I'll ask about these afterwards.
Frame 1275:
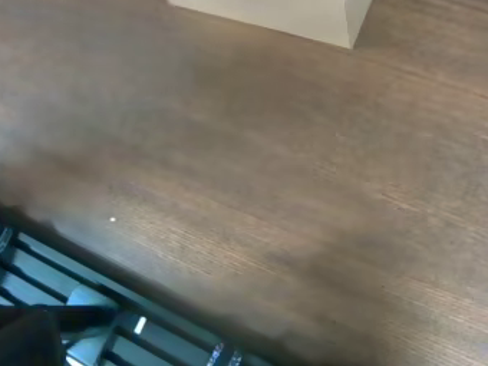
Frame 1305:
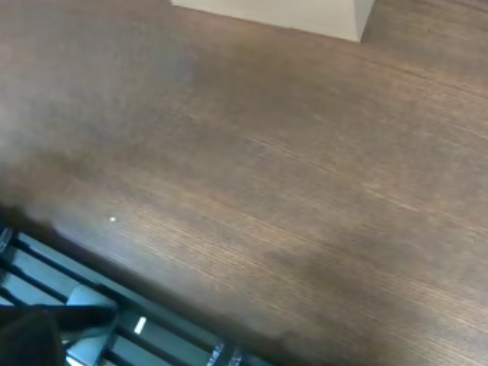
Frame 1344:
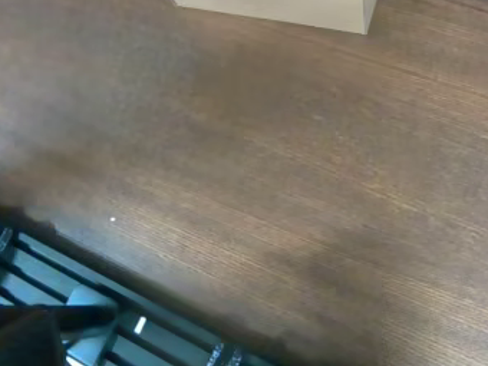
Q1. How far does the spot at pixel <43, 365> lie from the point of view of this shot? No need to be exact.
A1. Roughly 9 centimetres from the viewpoint.

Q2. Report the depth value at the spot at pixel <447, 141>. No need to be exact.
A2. The depth is 35 centimetres.

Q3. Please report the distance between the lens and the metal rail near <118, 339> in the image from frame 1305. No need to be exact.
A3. 38 centimetres.

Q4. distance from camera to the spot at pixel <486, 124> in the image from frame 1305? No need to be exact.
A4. Looks like 35 centimetres.

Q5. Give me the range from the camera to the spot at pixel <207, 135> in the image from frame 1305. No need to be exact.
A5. The depth is 42 centimetres.

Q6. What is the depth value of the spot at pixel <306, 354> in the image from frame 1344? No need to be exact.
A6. Around 35 centimetres.

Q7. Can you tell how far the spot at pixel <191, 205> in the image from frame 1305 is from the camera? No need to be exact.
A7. Depth: 40 centimetres.

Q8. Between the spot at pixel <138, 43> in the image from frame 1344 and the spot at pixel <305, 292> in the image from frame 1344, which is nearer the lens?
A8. The spot at pixel <305, 292> in the image from frame 1344 is closer to the camera.

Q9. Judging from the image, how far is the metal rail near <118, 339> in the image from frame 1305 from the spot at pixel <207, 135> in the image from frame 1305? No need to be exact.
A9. Roughly 18 centimetres in a straight line.

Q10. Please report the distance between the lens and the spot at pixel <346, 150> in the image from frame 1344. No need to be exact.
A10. About 37 centimetres from the camera.

